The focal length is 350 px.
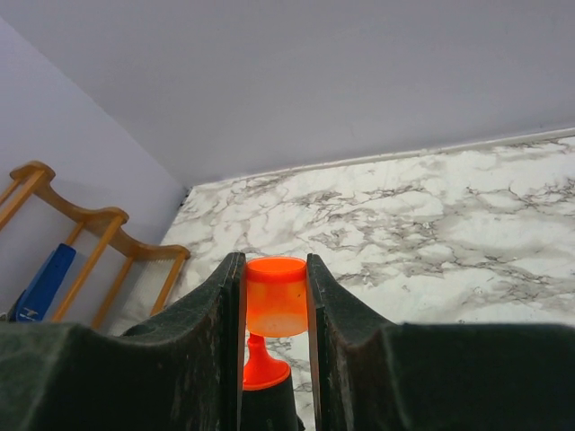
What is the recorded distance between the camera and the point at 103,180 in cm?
77.7

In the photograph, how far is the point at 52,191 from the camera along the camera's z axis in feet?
2.12

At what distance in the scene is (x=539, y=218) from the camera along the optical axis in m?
0.44

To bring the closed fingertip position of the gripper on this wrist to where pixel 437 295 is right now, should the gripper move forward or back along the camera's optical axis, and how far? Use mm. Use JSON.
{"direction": "forward", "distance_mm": 291}

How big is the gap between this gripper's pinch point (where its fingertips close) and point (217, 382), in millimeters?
70

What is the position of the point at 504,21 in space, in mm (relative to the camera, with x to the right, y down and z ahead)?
(260, -239, 422)

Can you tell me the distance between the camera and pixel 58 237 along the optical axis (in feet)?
2.24

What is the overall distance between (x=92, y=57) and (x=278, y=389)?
736mm

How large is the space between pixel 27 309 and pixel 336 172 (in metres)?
0.58

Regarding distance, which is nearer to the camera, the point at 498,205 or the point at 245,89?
the point at 498,205

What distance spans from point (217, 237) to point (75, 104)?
0.41m

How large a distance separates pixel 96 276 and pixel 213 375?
0.77 m

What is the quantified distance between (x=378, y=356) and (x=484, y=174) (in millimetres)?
560

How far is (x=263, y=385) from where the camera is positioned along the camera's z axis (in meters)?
0.16

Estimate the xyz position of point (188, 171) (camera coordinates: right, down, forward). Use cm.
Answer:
(-25.9, -11.7, 89.2)

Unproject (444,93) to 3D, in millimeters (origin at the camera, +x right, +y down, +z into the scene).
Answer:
(230, -186, 522)

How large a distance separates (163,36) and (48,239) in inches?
17.10

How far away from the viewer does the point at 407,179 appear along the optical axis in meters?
0.58

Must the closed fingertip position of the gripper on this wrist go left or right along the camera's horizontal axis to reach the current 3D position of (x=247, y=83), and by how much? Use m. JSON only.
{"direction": "left", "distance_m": 0.069}

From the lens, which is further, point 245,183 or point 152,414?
point 245,183

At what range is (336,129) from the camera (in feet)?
2.10

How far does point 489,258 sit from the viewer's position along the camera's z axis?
1.433ft

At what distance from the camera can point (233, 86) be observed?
628 mm

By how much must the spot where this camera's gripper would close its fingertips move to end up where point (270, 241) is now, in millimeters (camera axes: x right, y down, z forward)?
(-30, 24, 497)

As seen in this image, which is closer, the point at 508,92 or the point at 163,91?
the point at 508,92

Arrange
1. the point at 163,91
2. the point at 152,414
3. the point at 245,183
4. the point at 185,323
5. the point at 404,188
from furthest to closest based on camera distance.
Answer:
the point at 245,183, the point at 163,91, the point at 404,188, the point at 185,323, the point at 152,414

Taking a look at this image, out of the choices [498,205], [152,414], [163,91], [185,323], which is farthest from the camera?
[163,91]
